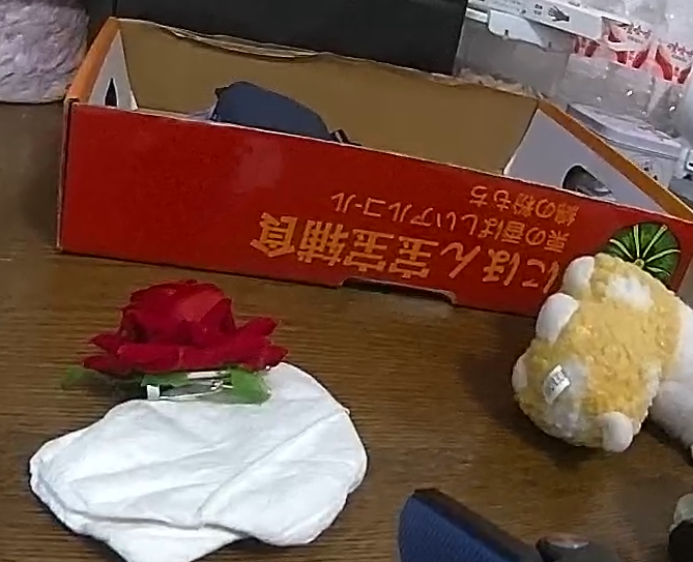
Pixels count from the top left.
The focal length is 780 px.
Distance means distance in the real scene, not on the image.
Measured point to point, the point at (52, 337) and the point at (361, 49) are 36.0 cm apart.
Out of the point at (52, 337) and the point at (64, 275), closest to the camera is the point at (52, 337).
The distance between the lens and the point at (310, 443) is 23.6 cm.
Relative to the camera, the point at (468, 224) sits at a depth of 35.6 cm.
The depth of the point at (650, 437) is 32.0 cm.
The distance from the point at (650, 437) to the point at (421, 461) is 12.1 cm.
